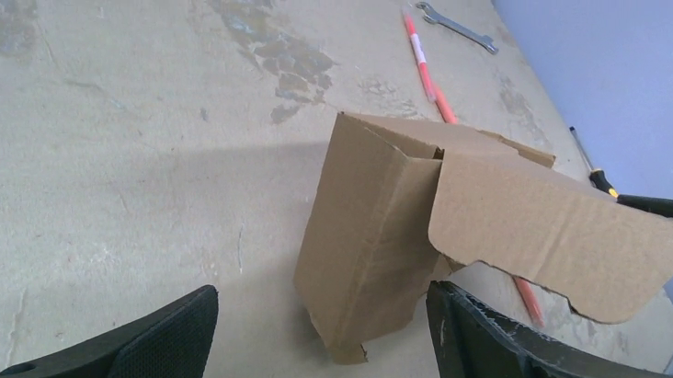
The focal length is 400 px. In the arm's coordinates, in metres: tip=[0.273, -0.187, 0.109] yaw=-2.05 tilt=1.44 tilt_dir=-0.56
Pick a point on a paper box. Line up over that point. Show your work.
Paper box: at (441, 198)
Where the gripper would land: (243, 349)
Offset right in the image ≈ 0.019 m
Offset up in the image ≈ 0.021 m
Image right, in the arm's axes = (cos(yaw), sin(yaw)) = (cos(-2.05), sin(-2.05)) = (-0.461, -0.887)
Image up, in the arm's axes = (-sin(yaw), cos(yaw)) = (0.887, -0.461)
Move = offset right × image right + offset up × image up = 0.019 × (-0.461, -0.887) + 0.021 × (0.887, -0.461) = (0.010, -0.027) m
Target = tip + move = (0.273, -0.187) + (0.010, -0.027) = (0.283, -0.214) m
Length of the move = √(0.010² + (-0.027)²) = 0.029 m
Lined up before moving (within 0.02 m)? 0.029 ≥ 0.02, so no
